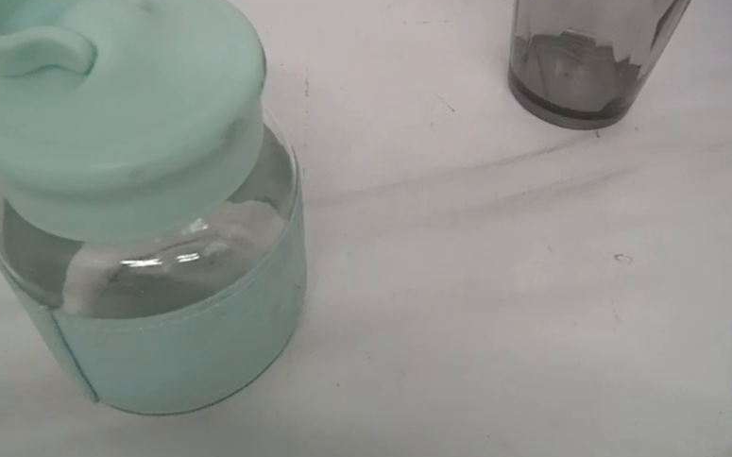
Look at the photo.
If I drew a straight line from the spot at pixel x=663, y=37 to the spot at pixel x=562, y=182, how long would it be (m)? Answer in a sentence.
The vector from the spot at pixel x=663, y=37 to the spot at pixel x=562, y=182 has a length of 0.066 m.

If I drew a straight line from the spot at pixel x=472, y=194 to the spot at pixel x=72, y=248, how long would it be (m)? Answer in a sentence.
The vector from the spot at pixel x=472, y=194 to the spot at pixel x=72, y=248 has a length of 0.150 m.

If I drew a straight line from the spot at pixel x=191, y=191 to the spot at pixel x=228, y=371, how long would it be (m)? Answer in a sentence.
The vector from the spot at pixel x=191, y=191 to the spot at pixel x=228, y=371 has a length of 0.062 m.

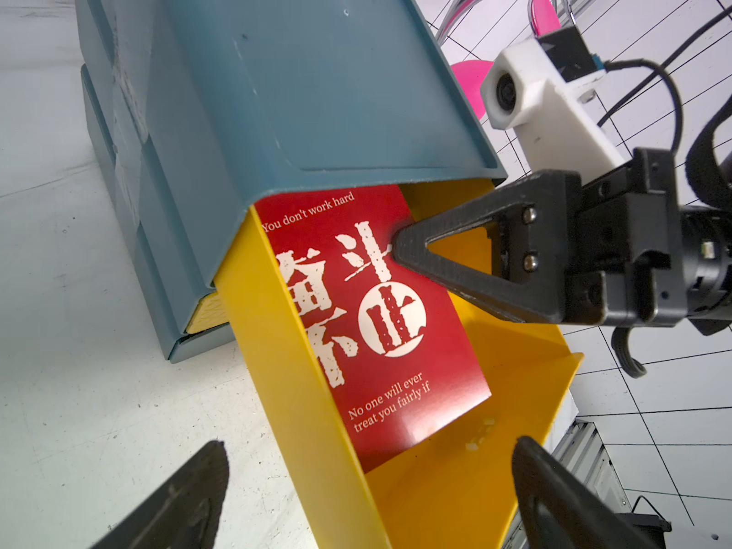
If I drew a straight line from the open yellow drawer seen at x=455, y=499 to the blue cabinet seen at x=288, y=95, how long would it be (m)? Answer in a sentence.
The vector from the open yellow drawer seen at x=455, y=499 to the blue cabinet seen at x=288, y=95 has a length of 0.172 m.

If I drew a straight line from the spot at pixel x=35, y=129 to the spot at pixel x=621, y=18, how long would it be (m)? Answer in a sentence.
The vector from the spot at pixel x=35, y=129 to the spot at pixel x=621, y=18 has a length of 0.831 m.

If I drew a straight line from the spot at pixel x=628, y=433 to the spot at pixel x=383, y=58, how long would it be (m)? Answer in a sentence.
The vector from the spot at pixel x=628, y=433 to the spot at pixel x=383, y=58 has a length of 0.769 m.

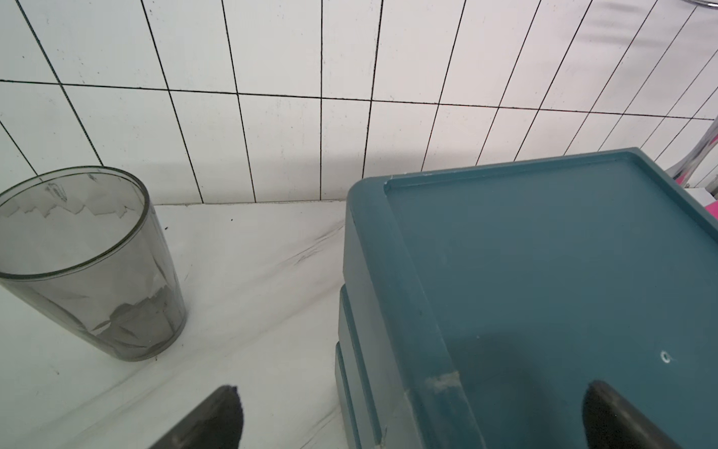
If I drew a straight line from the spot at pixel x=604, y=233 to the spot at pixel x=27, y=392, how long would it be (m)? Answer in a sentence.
The vector from the spot at pixel x=604, y=233 to the spot at pixel x=27, y=392 has a length of 0.403 m.

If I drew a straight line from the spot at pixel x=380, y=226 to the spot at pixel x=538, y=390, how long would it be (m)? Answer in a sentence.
The vector from the spot at pixel x=380, y=226 to the spot at pixel x=538, y=390 has a length of 0.074 m.

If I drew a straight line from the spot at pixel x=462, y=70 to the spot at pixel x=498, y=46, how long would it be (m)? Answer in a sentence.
The vector from the spot at pixel x=462, y=70 to the spot at pixel x=498, y=46 has a length of 0.041 m.

